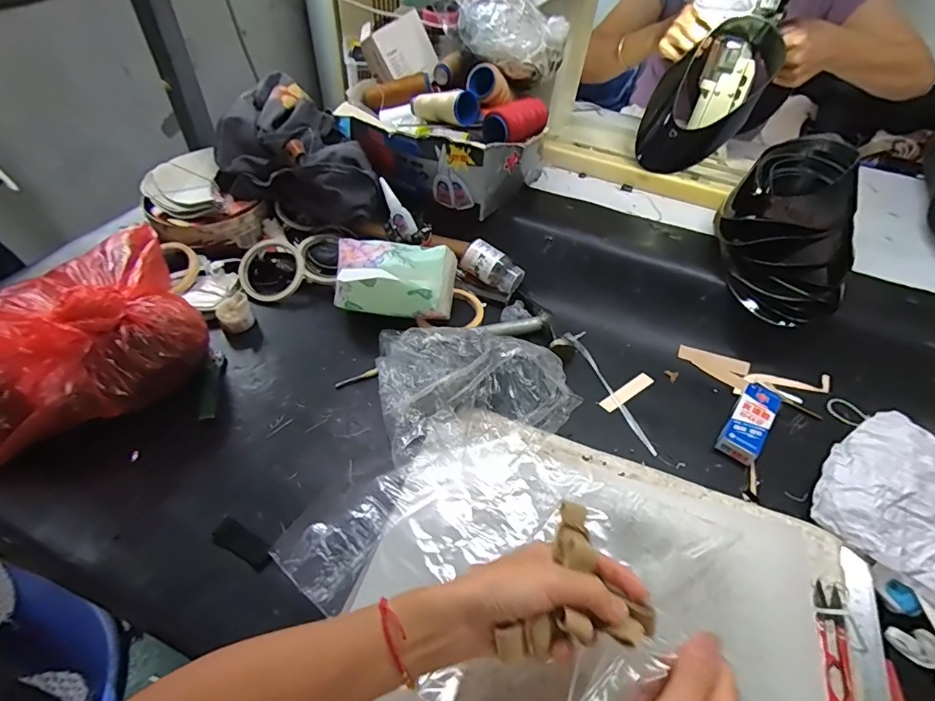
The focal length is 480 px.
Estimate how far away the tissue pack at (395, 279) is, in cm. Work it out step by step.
Endpoints: (337, 273), (454, 283)
True span: about 15.7 cm
Apparent span = sqrt((454 - 337)^2 + (283 - 273)^2) = 117 px
Distance = focal length * true span / apparent span = 480 * 15.7 / 117 = 64.4 cm
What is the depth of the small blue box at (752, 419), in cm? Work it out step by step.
Endpoints: (770, 389), (732, 458)
True span: about 9.2 cm
Apparent span = sqrt((770 - 732)^2 + (458 - 389)^2) = 79 px
Distance = focal length * true span / apparent span = 480 * 9.2 / 79 = 55.9 cm
